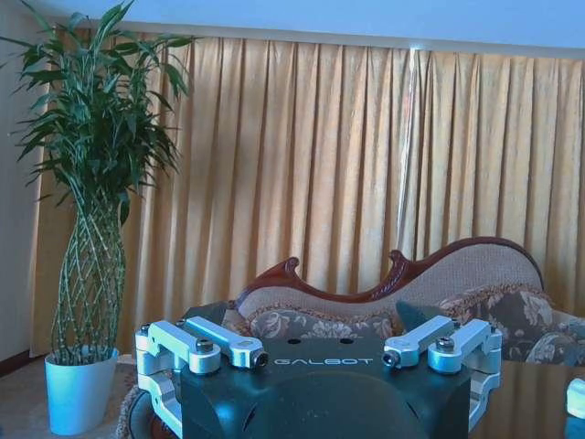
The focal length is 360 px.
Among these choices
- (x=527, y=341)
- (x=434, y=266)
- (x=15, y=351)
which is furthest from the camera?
(x=15, y=351)

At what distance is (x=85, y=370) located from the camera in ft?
5.610

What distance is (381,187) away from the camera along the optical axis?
2.466m

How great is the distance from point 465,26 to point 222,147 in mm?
1676

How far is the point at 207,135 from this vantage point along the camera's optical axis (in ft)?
8.239

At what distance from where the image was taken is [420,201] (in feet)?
8.188

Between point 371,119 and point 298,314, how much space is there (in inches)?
58.68

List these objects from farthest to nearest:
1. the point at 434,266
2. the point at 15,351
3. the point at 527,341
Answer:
the point at 15,351 > the point at 434,266 > the point at 527,341

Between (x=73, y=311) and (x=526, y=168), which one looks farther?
(x=526, y=168)

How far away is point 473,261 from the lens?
1.907 meters

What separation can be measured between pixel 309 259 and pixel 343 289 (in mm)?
312

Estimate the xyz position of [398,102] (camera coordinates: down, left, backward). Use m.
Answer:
(-0.844, -0.732, -2.489)

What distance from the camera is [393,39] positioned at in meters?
2.391

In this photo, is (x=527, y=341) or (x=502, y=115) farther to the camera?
(x=502, y=115)

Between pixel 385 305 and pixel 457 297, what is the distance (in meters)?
0.354

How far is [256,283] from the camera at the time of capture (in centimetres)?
194.2

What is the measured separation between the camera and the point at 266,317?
5.492 ft

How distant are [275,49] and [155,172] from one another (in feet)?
3.937

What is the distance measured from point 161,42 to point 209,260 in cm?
137.6

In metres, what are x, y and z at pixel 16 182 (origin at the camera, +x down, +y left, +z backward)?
(-0.269, 1.777, -2.291)

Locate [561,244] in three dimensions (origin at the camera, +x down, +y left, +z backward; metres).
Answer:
(0.142, -1.872, -2.489)

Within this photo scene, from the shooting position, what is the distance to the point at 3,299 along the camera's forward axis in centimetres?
224.9
